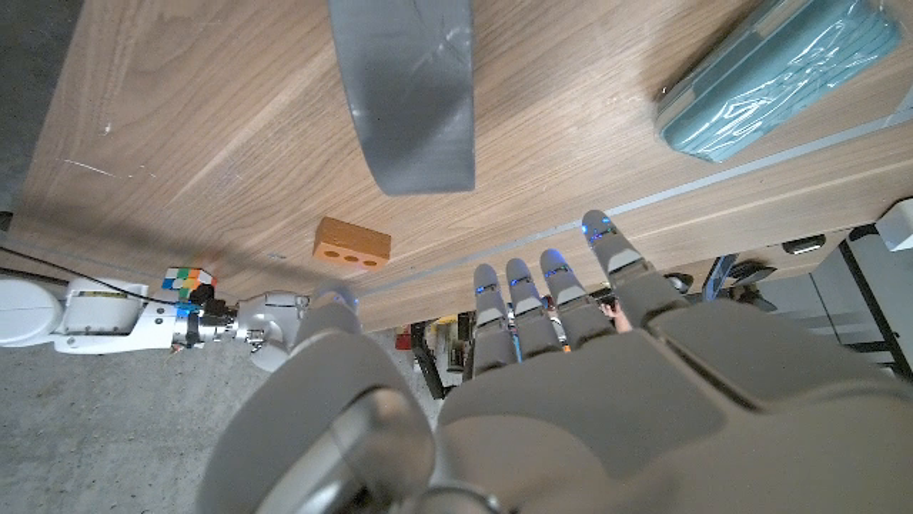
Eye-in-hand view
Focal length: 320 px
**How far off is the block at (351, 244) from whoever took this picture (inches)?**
17.7 in

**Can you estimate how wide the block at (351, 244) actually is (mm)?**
59 mm

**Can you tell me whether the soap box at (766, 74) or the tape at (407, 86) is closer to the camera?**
The tape

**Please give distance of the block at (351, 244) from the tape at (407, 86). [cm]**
35.3 cm

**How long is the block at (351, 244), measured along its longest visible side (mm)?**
103 mm

